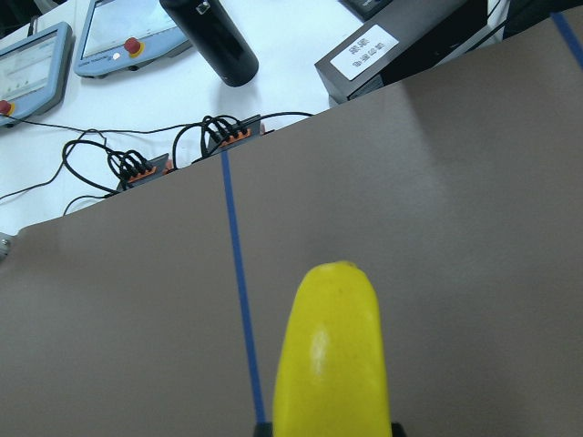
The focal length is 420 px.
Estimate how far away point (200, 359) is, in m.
0.454
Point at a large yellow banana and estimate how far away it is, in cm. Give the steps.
Pixel: (349, 357)
Endpoints: (282, 349), (382, 349)
Size in pixels = 382 - 282 = 100 px
Physical size: about 3.5 cm
Depth = focal length * physical size / size in pixels = 420 * 3.5 / 100 = 14.7 cm
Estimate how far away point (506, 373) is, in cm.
34.7
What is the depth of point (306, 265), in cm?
44.6
